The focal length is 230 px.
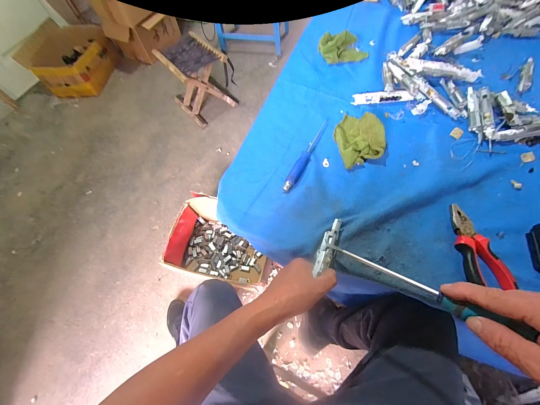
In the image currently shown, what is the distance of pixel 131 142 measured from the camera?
1.341 m

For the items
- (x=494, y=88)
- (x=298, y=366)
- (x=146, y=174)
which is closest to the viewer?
(x=494, y=88)

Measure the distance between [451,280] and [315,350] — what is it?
0.536 meters

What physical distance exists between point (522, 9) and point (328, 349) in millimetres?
1148

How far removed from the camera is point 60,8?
5.166 ft

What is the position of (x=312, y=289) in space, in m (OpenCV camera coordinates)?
(0.057, 0.117, 0.312)

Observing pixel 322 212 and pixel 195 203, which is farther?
pixel 195 203

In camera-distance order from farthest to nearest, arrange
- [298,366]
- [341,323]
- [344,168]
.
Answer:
[298,366], [341,323], [344,168]

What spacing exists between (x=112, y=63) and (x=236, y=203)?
1.828 meters

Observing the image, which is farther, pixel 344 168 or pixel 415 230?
pixel 344 168

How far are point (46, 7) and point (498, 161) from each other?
2.506 m

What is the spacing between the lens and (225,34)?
5.054 ft

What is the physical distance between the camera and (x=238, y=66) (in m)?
1.612

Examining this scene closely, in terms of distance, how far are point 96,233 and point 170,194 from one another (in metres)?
0.378

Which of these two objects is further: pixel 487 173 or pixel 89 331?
pixel 89 331

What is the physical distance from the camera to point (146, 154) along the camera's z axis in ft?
4.195

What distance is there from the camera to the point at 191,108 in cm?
141.6

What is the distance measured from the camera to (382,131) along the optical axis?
436mm

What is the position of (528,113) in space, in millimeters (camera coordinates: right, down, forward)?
(515, -178, 464)

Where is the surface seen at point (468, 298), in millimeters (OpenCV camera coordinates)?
(189, 91, 222)

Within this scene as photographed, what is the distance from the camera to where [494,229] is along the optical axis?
0.378m

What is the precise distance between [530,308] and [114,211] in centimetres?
137.6

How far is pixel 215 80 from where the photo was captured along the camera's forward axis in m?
1.541
